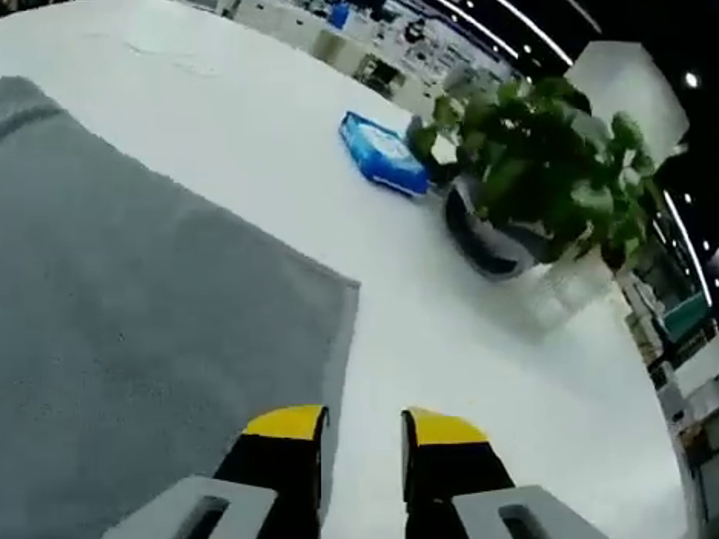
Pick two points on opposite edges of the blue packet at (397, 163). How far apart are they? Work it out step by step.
Actual size ~ 14.9 cm
Opposite edges: (342, 137), (428, 178)
Apparent size = sqrt((428 - 342)**2 + (178 - 137)**2) = 95 px
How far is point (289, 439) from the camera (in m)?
0.083
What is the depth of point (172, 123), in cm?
29.3
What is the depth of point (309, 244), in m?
0.285
